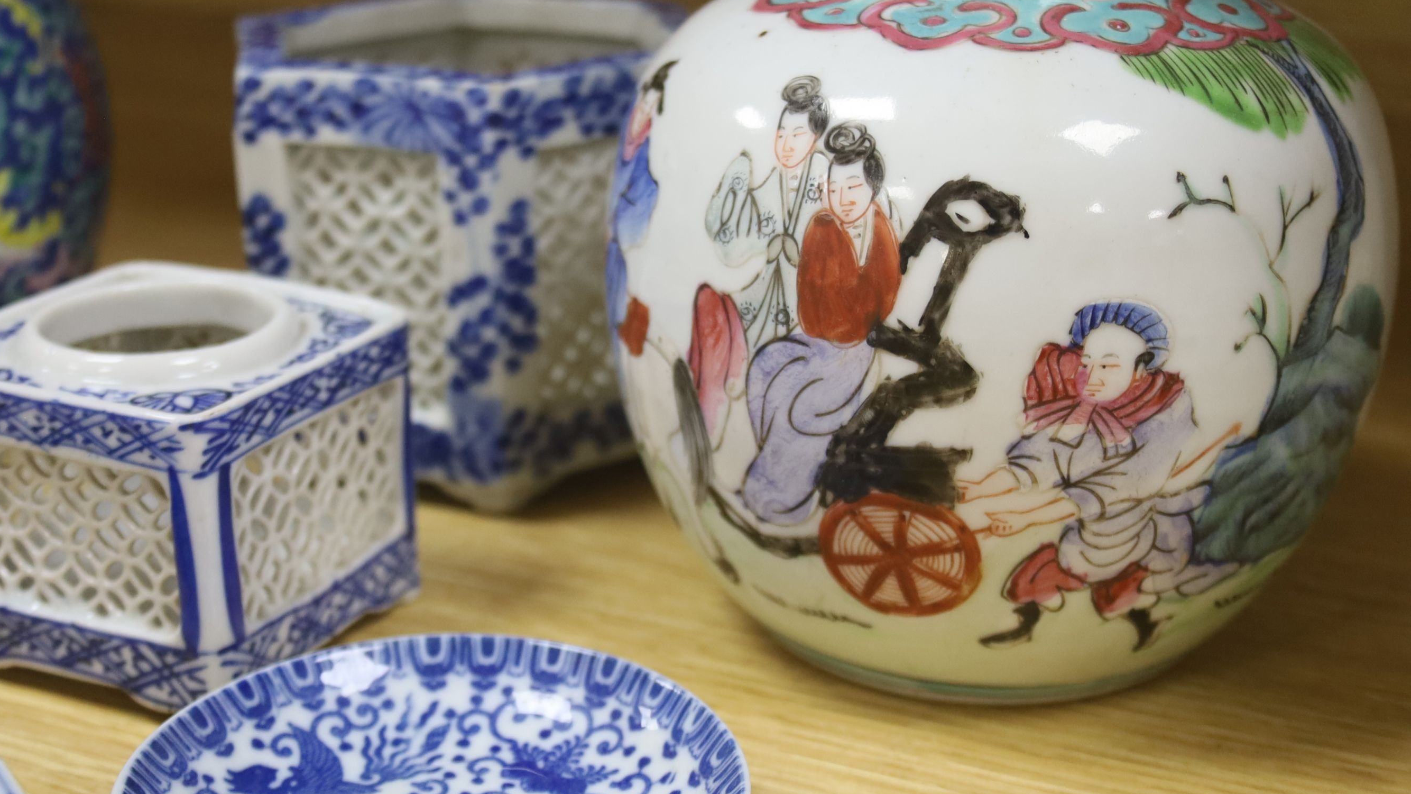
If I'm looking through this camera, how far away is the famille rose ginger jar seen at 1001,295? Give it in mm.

Roughly 529 millimeters.

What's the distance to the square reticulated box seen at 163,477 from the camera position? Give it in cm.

Roughly 57.6 centimeters.

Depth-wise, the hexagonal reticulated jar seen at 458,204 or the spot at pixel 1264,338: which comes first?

The spot at pixel 1264,338.

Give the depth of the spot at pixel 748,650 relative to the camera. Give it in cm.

Roughly 63.7 centimeters.

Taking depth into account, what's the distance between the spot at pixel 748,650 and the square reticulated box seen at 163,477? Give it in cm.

Roughly 15.2 centimeters.

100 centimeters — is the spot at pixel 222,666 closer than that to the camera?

Yes.

